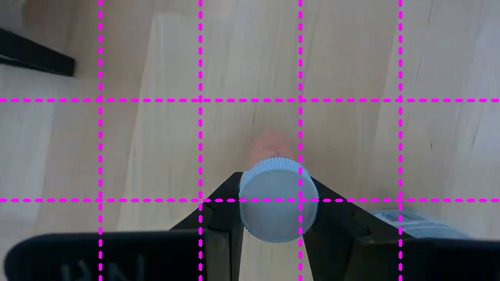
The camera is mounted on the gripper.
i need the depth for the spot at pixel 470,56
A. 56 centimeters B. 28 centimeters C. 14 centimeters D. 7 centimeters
C. 14 centimeters
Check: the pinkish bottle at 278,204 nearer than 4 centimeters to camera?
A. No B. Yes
A. No
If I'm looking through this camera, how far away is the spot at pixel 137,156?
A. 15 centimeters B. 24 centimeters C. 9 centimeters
A. 15 centimeters
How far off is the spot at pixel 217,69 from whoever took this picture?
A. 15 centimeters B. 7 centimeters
A. 15 centimeters
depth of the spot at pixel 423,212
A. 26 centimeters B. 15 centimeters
B. 15 centimeters
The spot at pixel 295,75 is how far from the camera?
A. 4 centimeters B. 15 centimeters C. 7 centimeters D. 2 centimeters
B. 15 centimeters
